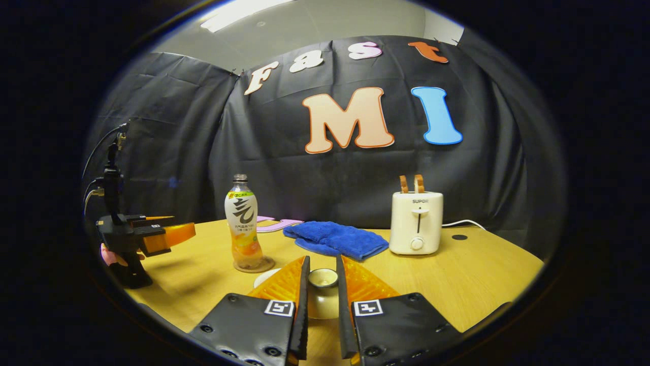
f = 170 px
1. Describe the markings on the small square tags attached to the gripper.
Black-and-white fiducial marker patterns
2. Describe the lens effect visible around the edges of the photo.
Fisheye distortion with dark, vignetted edges
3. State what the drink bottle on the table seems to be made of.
The bottle seems to be made of clear plastic.
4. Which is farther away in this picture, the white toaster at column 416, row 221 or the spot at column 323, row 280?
The white toaster
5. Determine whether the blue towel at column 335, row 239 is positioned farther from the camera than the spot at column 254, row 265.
Yes
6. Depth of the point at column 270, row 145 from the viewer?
83.4 centimeters
